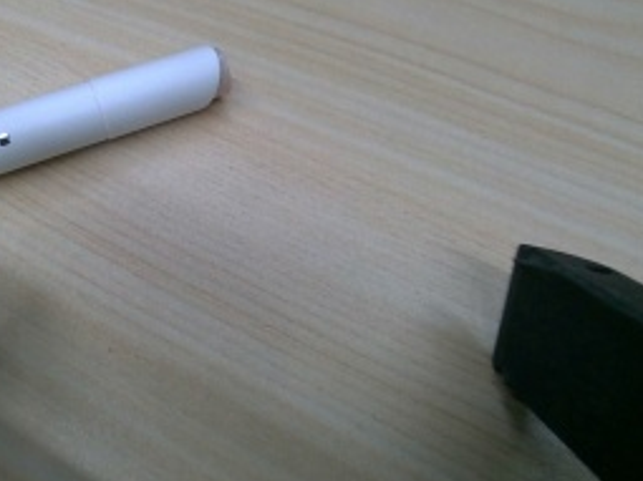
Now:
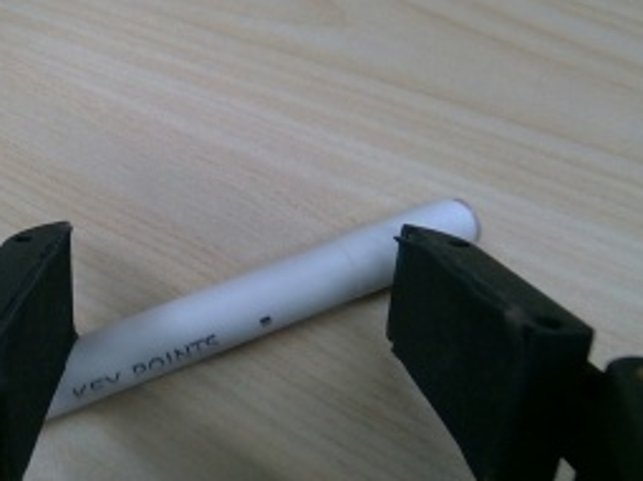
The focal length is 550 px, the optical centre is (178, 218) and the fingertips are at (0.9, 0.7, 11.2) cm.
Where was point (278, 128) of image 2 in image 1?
[73, 9]
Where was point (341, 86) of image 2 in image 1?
out of view
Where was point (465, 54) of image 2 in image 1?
out of view
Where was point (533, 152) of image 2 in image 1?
[308, 30]
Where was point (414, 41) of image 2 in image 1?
out of view
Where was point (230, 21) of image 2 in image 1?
out of view
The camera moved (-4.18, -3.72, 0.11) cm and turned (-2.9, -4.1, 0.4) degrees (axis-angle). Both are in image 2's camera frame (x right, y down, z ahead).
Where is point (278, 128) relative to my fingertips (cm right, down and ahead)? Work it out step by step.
In image 1: (73, 9)
Lens distortion: small
Without the rotation = (73, 9) rotated by (2.9, 4.1, -0.4) degrees = (110, -20)
Shift in x = 110 - 278 = -168 px
Pixels from centre = 110 - 178 = -68 px
Depth = (focal length · move right - pixels from centre · move ahead) / shift = (550 · (-4.18) - (-68) · 0.11) / (-168) = (-2299 - (-7.48)) / (-168) = -2291.52 / (-168) = 13.6 cm
Right of the camera = (x - centre x) · depth / focal length = (278 - 178) · 13.6 / 550 = 2.5 cm
Down from the camera = (y - centre y) · depth / focal length = (128 - 218) · 13.6 / 550 = -2.2 cm
From the fingertips = (right, down, depth) - fingertips = (2.5, -2.2, 13.6) - (0.9, 0.7, 11.2) = (1.6, -2.9, 2.4) cm
Would closing now pinch that exact spot? no
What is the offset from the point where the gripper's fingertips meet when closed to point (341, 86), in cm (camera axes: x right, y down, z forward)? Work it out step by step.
In image 1: out of view, so can't triangulate
Depth by eye ≈ 13.9 cm
Right of the camera = (x - centre x) · depth / focal length = (341 - 178) · 13.9 / 550 = 4.1 cm
Down from the camera = (y - centre y) · depth / focal length = (86 - 218) · 13.9 / 550 = -3.3 cm
From the fingertips = (right, down, depth) - fingertips = (4.1, -3.3, 13.9) - (0.9, 0.7, 11.2) = (3.2, -4.0, 2.7) cm
Would closing now pinch that exact spot? no
